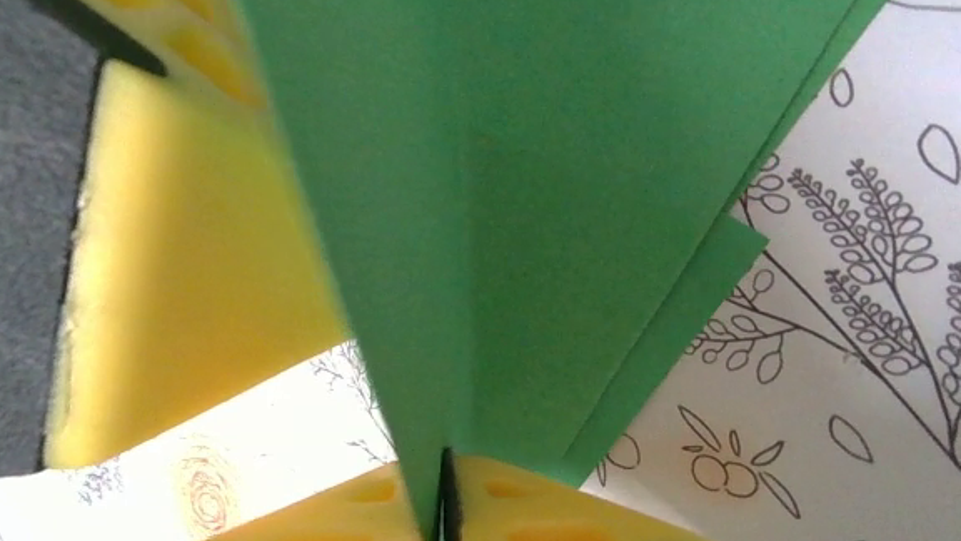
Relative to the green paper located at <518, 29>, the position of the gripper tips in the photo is lower.
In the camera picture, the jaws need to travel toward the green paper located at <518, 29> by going up.
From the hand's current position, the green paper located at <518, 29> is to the right.
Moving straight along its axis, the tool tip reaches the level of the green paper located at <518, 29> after 3.1 centimeters.
